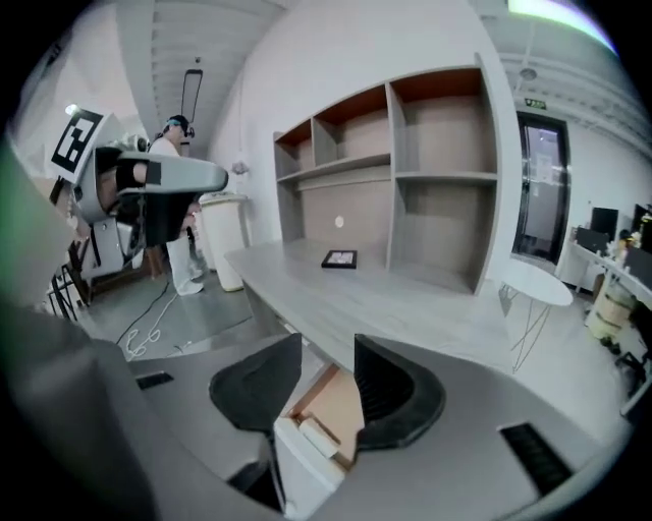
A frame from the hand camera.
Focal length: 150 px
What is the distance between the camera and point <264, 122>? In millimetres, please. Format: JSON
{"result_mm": 917}

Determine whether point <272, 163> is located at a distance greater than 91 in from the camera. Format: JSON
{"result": false}

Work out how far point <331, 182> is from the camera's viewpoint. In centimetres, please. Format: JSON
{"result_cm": 66.7}

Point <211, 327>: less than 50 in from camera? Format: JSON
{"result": true}

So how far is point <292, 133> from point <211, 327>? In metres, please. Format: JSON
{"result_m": 1.190}

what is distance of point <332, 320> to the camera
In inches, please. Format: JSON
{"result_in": 11.5}

